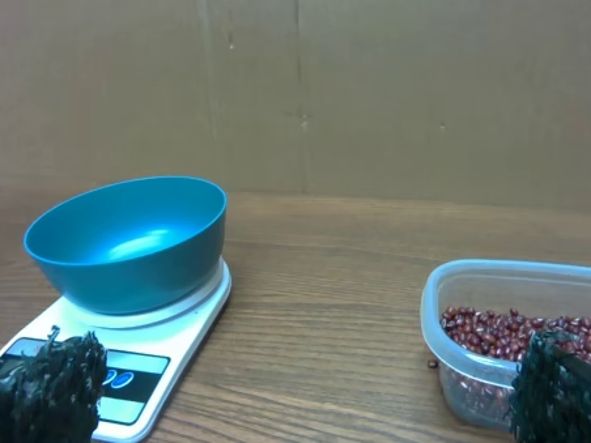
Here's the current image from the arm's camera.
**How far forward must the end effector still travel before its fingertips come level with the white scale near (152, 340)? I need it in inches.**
Along the tool axis, the white scale sits beyond the tool tip by 7.5 in.

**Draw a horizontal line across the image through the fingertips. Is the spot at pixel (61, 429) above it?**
No.

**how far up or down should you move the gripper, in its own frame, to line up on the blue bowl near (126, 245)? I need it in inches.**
The TCP, moving up or down in the gripper's own frame to center on the blue bowl near (126, 245), needs to go 5.8 in down.

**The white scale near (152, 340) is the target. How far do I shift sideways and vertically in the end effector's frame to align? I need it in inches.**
The in-plane displacement from the gripper axis to the white scale near (152, 340) amounts to 5.2 in left and 6.6 in down.

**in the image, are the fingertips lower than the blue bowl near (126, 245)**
Yes.

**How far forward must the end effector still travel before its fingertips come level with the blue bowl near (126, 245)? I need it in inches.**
Along the tool axis, the blue bowl sits beyond the tool tip by 12.1 in.

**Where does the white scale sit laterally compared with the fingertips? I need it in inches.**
The lateral shift required before the jaws line up with the white scale is 5.2 in left.

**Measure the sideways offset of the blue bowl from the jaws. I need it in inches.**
The sideways correction needed to align the end effector with the blue bowl is 7.8 in left.

